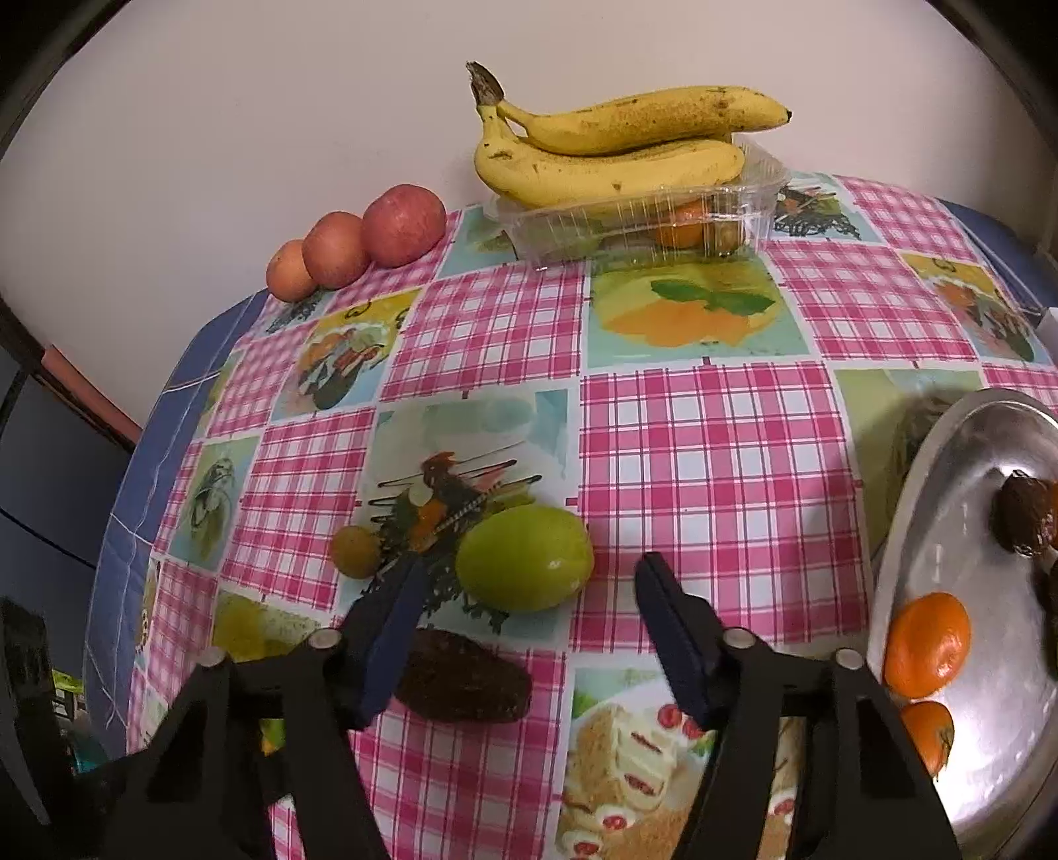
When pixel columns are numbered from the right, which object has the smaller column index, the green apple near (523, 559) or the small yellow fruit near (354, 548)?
The green apple.
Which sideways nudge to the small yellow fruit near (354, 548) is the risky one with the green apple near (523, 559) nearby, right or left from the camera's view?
Right.
